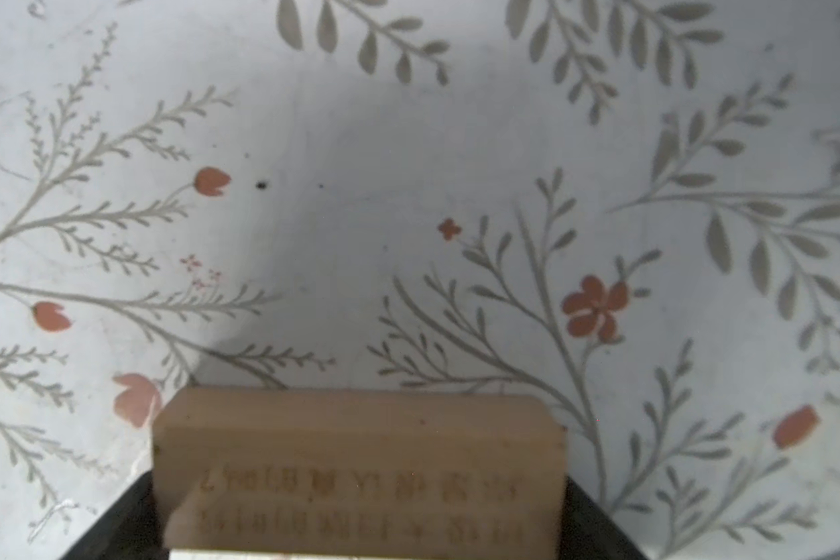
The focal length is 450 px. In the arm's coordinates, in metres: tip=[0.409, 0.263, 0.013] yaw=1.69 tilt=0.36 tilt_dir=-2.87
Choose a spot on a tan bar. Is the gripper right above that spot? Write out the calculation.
Tan bar: at (350, 474)
Where the gripper would land: (352, 496)
Gap right in the picture ~ 0.000 m
Gap up in the picture ~ 0.012 m
Picture right, in the arm's axes = (cos(yaw), sin(yaw)) = (cos(1.69), sin(1.69)) = (-0.119, 0.993)
Picture up, in the arm's axes = (-sin(yaw), cos(yaw)) = (-0.993, -0.119)
Move = gap right * picture right + gap up * picture up = 0.000 * (-0.119, 0.993) + 0.012 * (-0.993, -0.119) = (-0.012, -0.001) m
Target = tip + move = (0.409, 0.263) + (-0.012, -0.001) = (0.397, 0.262) m
Length of the move = sqrt((-0.012)**2 + (-0.001)**2) = 0.012 m
Lined up (within 0.02 m)? 0.012 < 0.02, so yes
